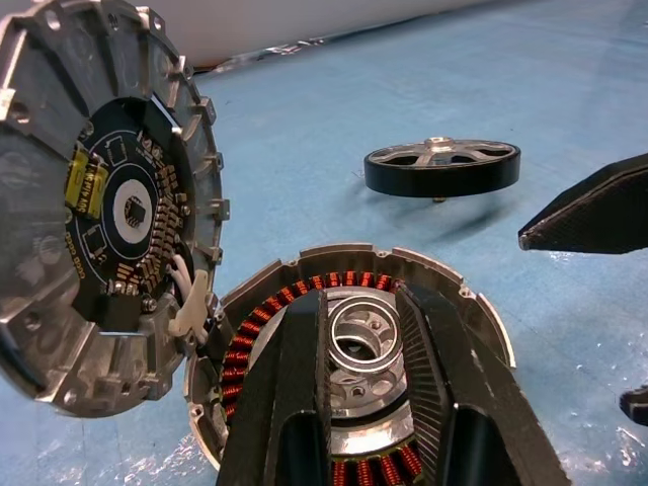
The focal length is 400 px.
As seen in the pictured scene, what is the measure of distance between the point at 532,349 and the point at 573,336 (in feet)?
0.064

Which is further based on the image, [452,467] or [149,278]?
[149,278]

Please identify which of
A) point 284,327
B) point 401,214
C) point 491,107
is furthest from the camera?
point 491,107

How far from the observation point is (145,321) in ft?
0.329

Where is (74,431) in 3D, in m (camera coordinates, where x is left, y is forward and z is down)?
(0.092, 0.142, 0.067)

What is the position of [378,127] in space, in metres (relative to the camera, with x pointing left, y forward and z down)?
(-0.046, 0.352, -0.107)

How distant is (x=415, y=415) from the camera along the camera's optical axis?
0.254 ft

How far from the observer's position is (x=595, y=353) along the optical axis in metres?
0.152

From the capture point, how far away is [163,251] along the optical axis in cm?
11.0

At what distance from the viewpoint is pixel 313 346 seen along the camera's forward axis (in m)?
0.075

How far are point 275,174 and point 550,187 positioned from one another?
0.605 ft

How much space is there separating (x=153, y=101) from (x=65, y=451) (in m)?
0.124

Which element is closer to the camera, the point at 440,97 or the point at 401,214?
the point at 401,214

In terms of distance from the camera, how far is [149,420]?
14.4 cm

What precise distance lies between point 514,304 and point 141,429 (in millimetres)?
158

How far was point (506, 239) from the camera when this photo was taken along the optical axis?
0.690 feet

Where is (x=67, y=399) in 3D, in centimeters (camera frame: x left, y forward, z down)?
(4.6, 7.0, 2.7)

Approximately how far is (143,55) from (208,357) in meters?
0.087

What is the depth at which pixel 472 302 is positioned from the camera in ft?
0.431

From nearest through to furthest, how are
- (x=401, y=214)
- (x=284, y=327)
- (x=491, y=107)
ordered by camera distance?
(x=284, y=327) → (x=401, y=214) → (x=491, y=107)

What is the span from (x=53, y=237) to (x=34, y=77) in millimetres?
26

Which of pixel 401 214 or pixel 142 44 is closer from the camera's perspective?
pixel 142 44

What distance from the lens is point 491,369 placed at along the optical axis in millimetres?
69
